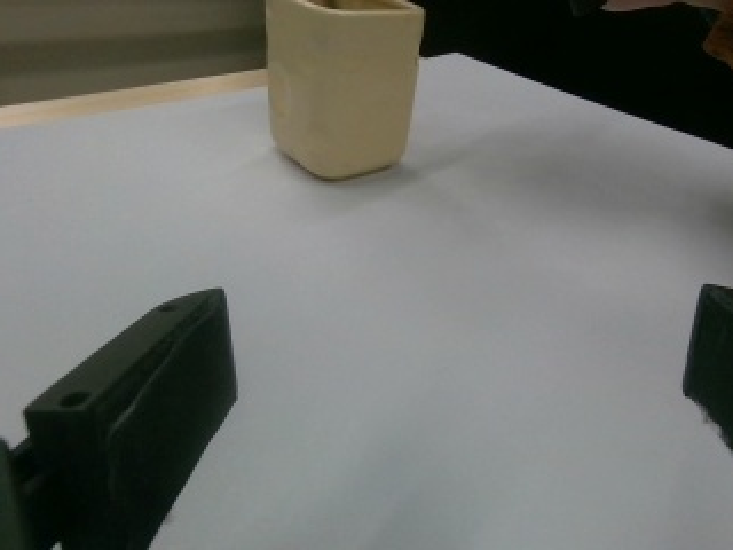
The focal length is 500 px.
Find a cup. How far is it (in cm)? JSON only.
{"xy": [344, 88], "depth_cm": 30.5}
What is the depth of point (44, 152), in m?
0.325
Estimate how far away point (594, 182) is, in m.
0.408
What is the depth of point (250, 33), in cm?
160.1
